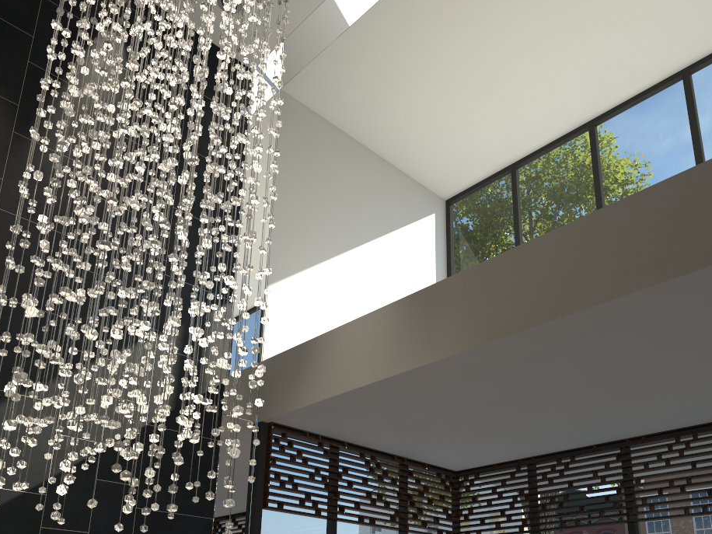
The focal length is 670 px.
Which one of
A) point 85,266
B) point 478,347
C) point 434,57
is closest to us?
point 85,266

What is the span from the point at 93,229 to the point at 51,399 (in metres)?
1.13

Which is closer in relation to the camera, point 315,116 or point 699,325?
point 699,325

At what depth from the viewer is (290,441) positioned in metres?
4.97

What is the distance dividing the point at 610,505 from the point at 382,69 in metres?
4.15

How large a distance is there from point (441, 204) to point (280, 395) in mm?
3663

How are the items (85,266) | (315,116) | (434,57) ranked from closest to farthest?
1. (85,266)
2. (434,57)
3. (315,116)

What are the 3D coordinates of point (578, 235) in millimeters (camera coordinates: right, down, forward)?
(1106, -147, 3425)

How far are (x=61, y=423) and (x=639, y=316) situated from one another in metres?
2.79

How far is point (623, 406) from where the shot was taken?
443cm

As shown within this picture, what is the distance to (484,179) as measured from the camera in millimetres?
7518

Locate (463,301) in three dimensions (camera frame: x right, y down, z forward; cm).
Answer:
(61, 20, 384)

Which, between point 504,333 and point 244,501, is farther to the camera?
point 244,501

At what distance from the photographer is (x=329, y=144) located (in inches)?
266

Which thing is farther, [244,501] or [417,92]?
[417,92]

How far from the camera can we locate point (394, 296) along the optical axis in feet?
21.8

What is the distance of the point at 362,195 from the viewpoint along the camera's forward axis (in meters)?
6.83

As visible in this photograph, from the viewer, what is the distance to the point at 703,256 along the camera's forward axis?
2.89 meters

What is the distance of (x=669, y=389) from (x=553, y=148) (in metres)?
3.43

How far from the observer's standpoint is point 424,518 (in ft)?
19.0

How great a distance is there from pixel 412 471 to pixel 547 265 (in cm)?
293

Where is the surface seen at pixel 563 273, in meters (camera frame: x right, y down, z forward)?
(1.03, 0.03, 3.40)

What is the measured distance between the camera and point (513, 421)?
15.7 ft
